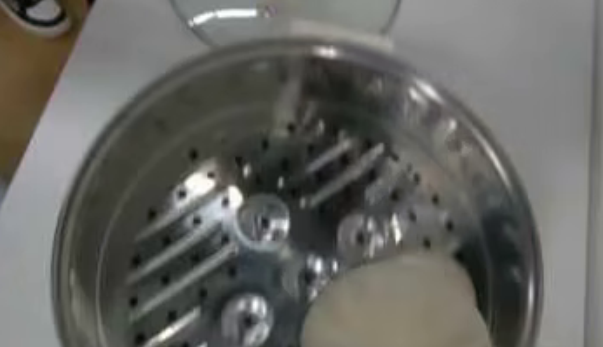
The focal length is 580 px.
Estimate depth: the spot at pixel (67,145). In centimetres, please.
61.2
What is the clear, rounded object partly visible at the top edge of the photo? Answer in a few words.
A glass lid
Is it the case that the spot at pixel (112,98) lies farther from the camera than the spot at pixel (305,119)? Reply YES or NO.
YES
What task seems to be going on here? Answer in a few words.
Loading or unloading a steamer
How far away does the holey floor seen at (223,246) sit from the point where this was shot (centimetres)?
41.2
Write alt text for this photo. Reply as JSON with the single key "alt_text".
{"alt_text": "Blurry overhead view of a shiny metal steamer with a perforated base on a white table, with a pale, rounded object at the lower right."}
